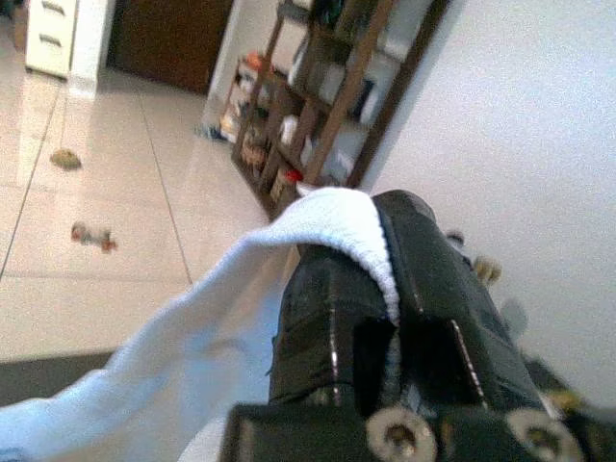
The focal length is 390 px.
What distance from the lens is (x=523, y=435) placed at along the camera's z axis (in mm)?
59

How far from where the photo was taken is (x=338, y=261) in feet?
0.20

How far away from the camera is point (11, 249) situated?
108.6 centimetres

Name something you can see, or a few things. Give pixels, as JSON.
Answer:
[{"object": "white fabric", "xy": [331, 217]}]

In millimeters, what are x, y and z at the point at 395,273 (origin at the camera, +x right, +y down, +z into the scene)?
(14, 8, 60)

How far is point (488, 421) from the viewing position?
0.198 ft

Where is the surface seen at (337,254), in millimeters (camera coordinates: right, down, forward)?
(5, 5, 64)

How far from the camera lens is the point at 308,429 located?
0.06 m

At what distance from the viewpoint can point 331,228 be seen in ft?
0.21

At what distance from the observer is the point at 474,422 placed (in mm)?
60

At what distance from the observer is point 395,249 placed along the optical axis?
6.3cm
